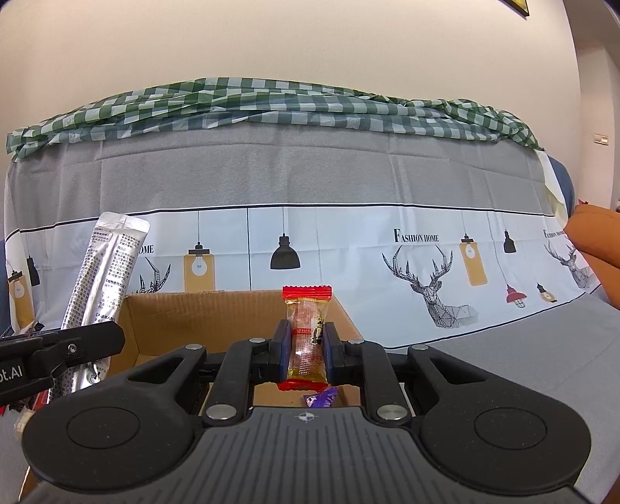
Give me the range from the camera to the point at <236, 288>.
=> 21.4 inches
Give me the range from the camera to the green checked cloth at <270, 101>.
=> 21.1 inches
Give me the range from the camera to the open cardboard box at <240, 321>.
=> 14.5 inches
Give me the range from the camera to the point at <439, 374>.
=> 2.8 inches
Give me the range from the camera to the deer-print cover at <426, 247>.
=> 24.1 inches
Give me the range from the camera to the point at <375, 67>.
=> 27.4 inches
